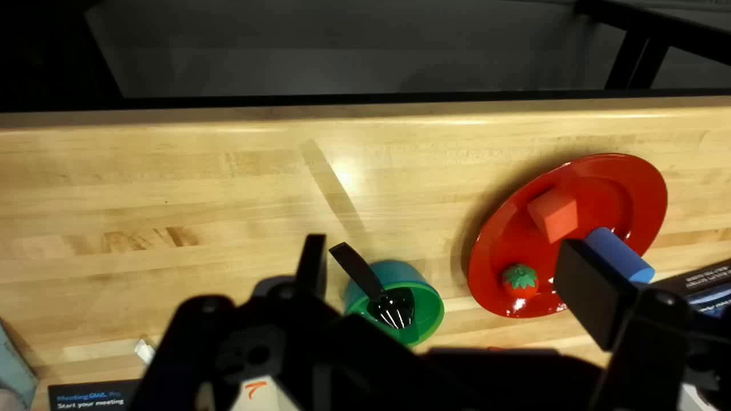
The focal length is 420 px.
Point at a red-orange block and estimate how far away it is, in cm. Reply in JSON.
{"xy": [551, 209], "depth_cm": 44.7}
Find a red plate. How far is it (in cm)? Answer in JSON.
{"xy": [615, 183], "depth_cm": 49.6}
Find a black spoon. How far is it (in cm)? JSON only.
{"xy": [389, 309], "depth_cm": 46.5}
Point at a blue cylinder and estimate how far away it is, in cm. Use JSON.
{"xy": [605, 243], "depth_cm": 51.3}
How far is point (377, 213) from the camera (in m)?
0.452
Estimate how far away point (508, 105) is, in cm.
43.7
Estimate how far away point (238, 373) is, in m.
0.112
